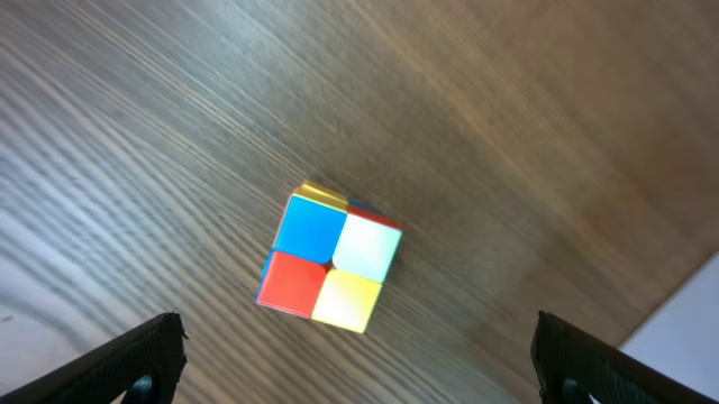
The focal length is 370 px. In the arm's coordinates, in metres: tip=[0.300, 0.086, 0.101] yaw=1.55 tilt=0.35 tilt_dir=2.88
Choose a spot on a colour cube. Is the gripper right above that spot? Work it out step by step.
Colour cube: at (328, 263)
Where the gripper would land: (345, 264)
Gap right in the picture: about -0.007 m
Gap up in the picture: about 0.001 m
Picture right, in the arm's axes = (cos(yaw), sin(yaw)) = (cos(1.55), sin(1.55)) = (0.021, 1.000)
Picture up, in the arm's axes = (-sin(yaw), cos(yaw)) = (-1.000, 0.021)
Move = gap right * picture right + gap up * picture up = -0.007 * (0.021, 1.000) + 0.001 * (-1.000, 0.021) = (-0.001, -0.007) m
Goal = tip + move = (0.300, 0.086) + (-0.001, -0.007) = (0.299, 0.079) m
Length of the move = sqrt((-0.001)^2 + (-0.007)^2) = 0.007 m
Lined up (within 0.02 m)? 0.007 < 0.02, so yes
